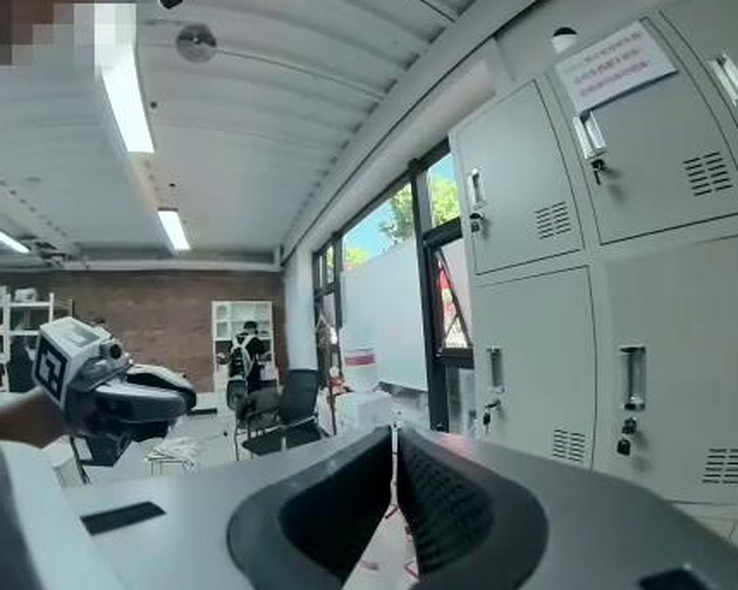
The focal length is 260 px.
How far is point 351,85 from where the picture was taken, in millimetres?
1572mm
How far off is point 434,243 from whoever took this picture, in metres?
1.811m
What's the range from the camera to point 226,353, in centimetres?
444.5cm
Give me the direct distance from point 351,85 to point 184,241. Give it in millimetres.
3021mm
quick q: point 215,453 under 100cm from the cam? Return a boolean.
False
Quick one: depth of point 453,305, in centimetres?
187.4cm
